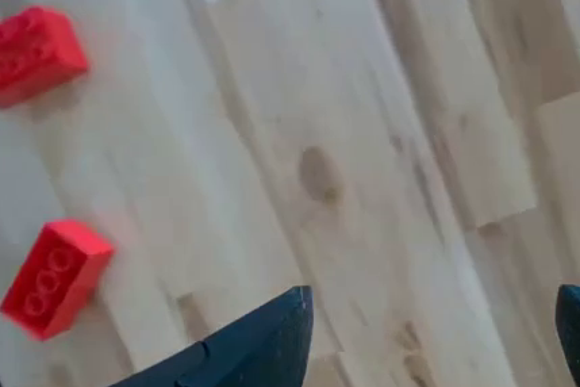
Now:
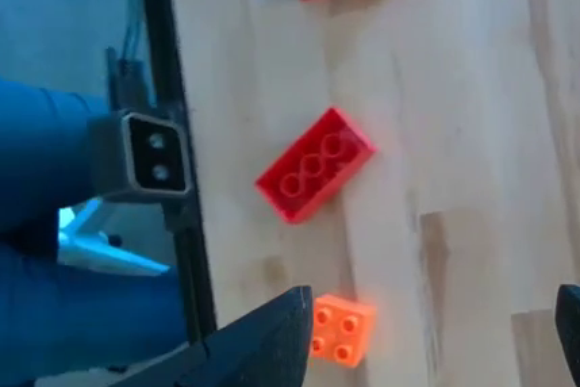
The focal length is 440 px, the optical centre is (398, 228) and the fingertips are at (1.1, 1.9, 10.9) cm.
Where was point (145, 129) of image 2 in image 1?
out of view
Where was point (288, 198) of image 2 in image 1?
[35, 316]
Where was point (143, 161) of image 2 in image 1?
out of view
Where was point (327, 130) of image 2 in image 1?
[50, 247]
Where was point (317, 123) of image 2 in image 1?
[37, 242]
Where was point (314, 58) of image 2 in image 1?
[34, 166]
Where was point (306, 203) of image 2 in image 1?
[52, 317]
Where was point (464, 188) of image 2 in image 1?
[206, 266]
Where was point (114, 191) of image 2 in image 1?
out of view
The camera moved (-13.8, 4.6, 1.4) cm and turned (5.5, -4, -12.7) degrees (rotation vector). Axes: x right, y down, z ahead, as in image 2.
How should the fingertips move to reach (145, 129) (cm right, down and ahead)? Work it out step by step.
Match in image 1: out of view, so can't triangulate
Depth ≈ 24.0 cm
Right of the camera ≈ -14.0 cm
Down from the camera ≈ -5.4 cm
From the fingertips = (right, down, depth) - fingertips = (-14.0, -5.4, 24.0) - (1.1, 1.9, 10.9) = (-15.1, -7.3, 13.1) cm
Would closing now pinch that exact spot? no
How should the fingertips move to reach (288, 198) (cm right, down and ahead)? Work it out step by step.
Match in image 1: (35, 316)
Lens distortion: small
Without the rotation = (35, 316) rotated by (-5.5, 4, 12.7) degrees = (65, 278)
Parallax in x = 65 - 288 = -223 px
Pixels from centre = 65 - 398 = -333 px
Depth = (focal length × move right - pixels from centre × move ahead) / parallax = (440 × (-13.8) - (-333) × 1.4) / (-223) = (-6072 - (-466.2)) / (-223) = -5605.8 / (-223) = 25.1 cm
Right of the camera = (x - centre x) × depth / focal length = (288 - 398) × 25.1 / 440 = -6.3 cm
Down from the camera = (y - centre y) × depth / focal length = (198 - 228) × 25.1 / 440 = -1.7 cm
From the fingertips = (right, down, depth) - fingertips = (-6.3, -1.7, 25.1) - (1.1, 1.9, 10.9) = (-7.4, -3.6, 14.2) cm
Would closing now pinch that exact spot? no
